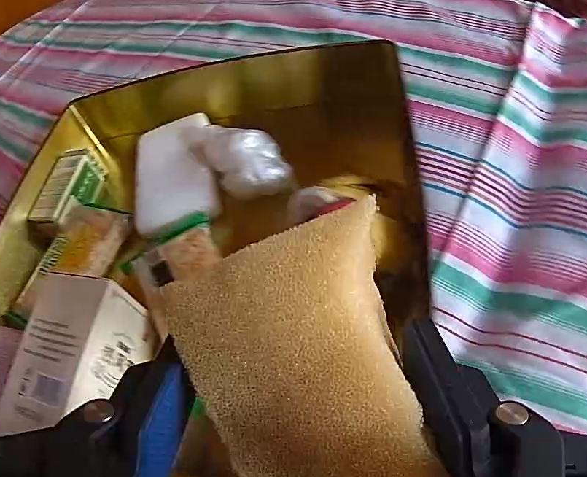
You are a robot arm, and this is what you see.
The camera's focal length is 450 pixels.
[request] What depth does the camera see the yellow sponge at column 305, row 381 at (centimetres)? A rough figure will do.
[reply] 9 centimetres
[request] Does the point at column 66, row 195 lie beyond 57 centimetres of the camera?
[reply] nope
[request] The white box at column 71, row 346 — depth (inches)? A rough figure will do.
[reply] 8 inches
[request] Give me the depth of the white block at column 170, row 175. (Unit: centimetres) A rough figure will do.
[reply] 30 centimetres
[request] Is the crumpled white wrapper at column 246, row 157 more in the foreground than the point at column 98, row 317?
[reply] nope
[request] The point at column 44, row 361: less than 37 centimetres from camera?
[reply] yep
